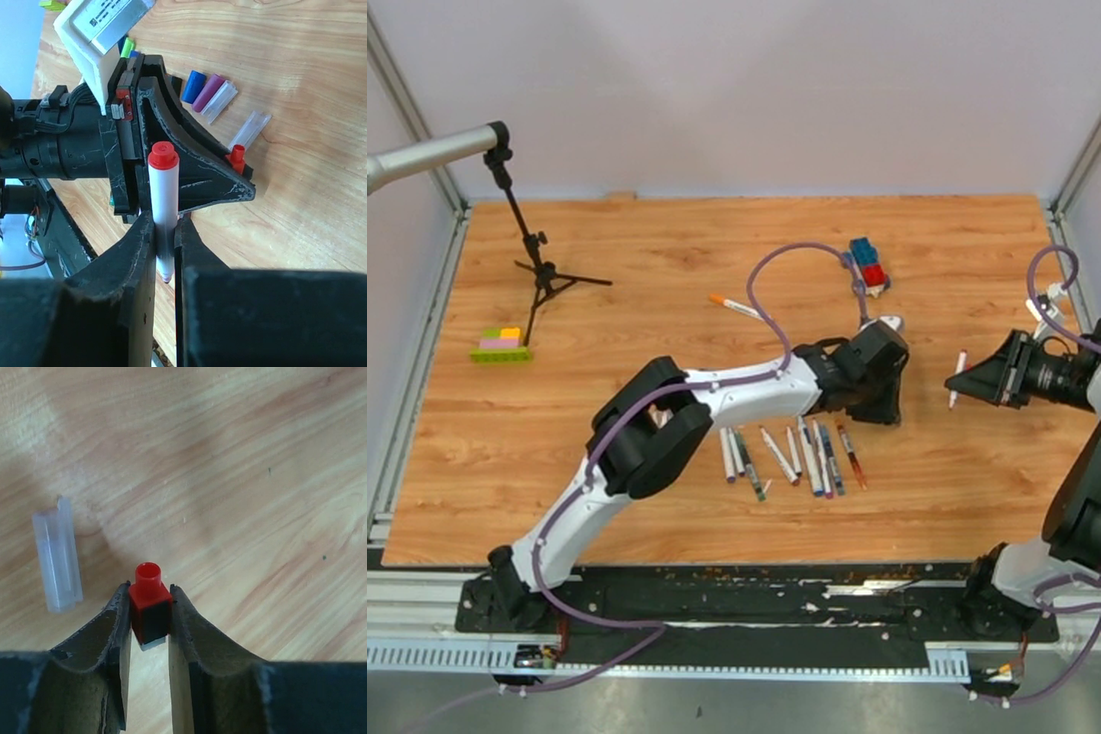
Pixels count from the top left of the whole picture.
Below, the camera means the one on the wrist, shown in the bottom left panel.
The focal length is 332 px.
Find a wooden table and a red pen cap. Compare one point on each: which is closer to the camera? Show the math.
Wooden table: at (283, 482), depth ≈ 18.0 cm
Red pen cap: at (149, 605), depth ≈ 12.0 cm
Depths: 12.0 < 18.0
Closer: red pen cap
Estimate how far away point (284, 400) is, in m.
0.16
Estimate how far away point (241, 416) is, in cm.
15.5
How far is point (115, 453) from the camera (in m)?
0.13
